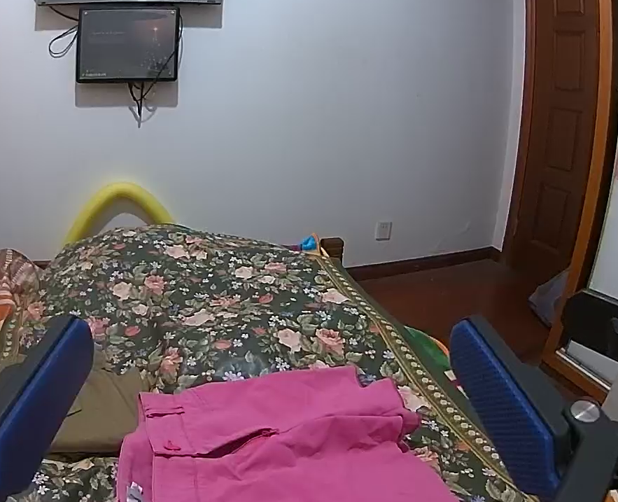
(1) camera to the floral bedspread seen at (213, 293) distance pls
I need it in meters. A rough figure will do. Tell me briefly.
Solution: Looks like 0.8 meters.
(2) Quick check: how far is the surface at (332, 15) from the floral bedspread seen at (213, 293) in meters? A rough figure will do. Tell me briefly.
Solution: Roughly 1.4 meters in a straight line.
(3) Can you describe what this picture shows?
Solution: Two blue gripper jaws reach over a bed with a dark floral cover and clothes laid on it, in a room with a screen on a pale wall and a brown wooden door.
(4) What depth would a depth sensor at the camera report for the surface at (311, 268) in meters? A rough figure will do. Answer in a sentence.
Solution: I'd estimate 0.9 meters.
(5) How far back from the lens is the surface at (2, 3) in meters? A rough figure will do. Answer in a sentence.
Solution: The surface at (2, 3) sits about 1.2 meters away.
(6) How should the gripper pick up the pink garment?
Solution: Pinch a fabric edge and lift slowly
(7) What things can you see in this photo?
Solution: Bed, clothes, gripper jaws, wall screen, outlet, wooden door
